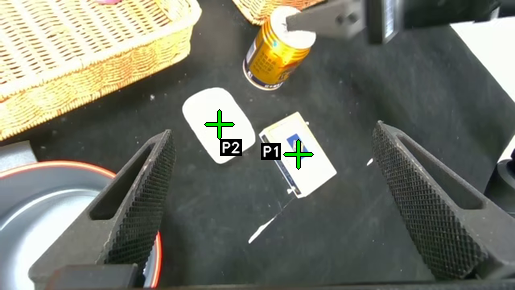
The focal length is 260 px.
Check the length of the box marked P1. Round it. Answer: 4 inches
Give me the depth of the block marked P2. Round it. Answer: 12 inches
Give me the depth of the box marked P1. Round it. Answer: 13 inches
